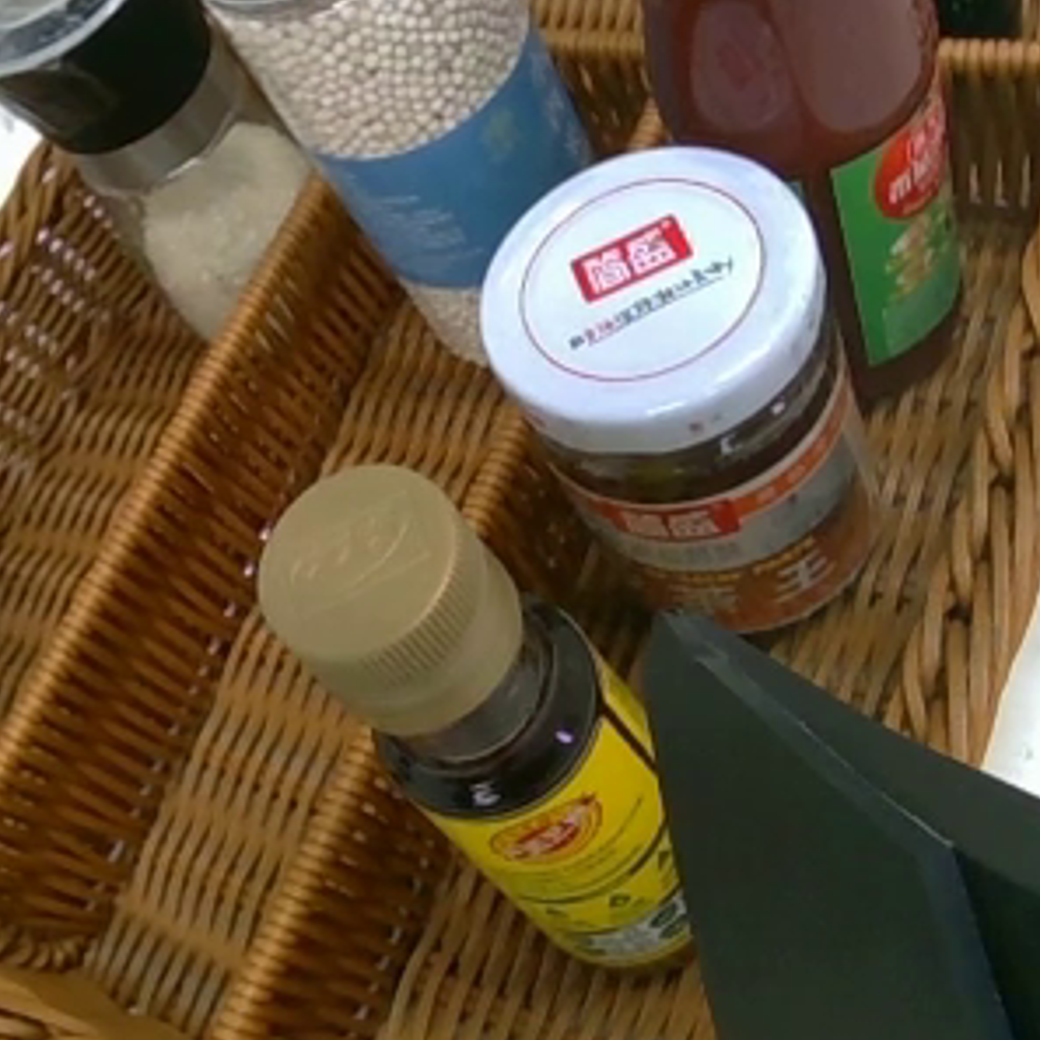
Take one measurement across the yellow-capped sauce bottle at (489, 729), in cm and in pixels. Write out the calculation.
True span ≈ 3.5 cm
Edge pixels: (412, 795), (588, 646)
Apparent span = √((588 - 412)² + (795 - 646)²) = 231 px
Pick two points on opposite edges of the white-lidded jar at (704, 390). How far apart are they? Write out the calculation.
True span ≈ 5.6 cm
Edge pixels: (537, 430), (840, 359)
Apparent span = √((840 - 537)² + (430 - 359)²) = 311 px
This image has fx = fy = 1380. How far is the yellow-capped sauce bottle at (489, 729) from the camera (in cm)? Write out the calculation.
Distance from the camera = focal length · true span / apparent span = 1380 · 3.5 / 231 = 20.9 cm
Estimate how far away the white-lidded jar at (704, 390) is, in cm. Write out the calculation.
Distance from the camera = focal length · true span / apparent span = 1380 · 5.6 / 311 = 24.8 cm
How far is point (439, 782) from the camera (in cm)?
20.3
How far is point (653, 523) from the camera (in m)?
0.264
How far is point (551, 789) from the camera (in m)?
0.201
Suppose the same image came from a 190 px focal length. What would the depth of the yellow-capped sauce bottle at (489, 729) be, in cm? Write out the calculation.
Distance from the camera = focal length · true span / apparent span = 190 · 3.5 / 231 = 2.9 cm
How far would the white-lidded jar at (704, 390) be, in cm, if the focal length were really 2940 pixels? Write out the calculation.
Distance from the camera = focal length · true span / apparent span = 2940 · 5.6 / 311 = 52.9 cm
